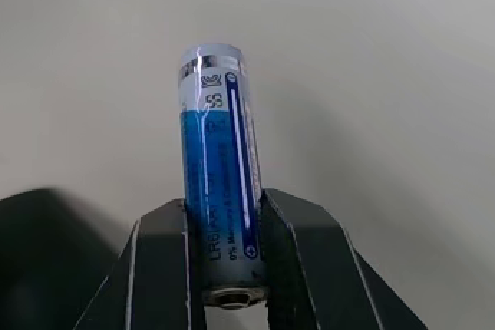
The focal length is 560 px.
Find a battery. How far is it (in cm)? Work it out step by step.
Pixel: (218, 135)
Edges: (184, 178), (258, 174)
Size in the image = √((258 - 184)² + (178 - 174)²) = 74 px
Actual size ≈ 1.3 cm
Distance = focal length × actual size / size in the image = 560 × 1.3 / 74 = 9.8 cm
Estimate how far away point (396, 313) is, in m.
0.066
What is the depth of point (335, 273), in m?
0.070
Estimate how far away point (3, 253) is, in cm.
14.4
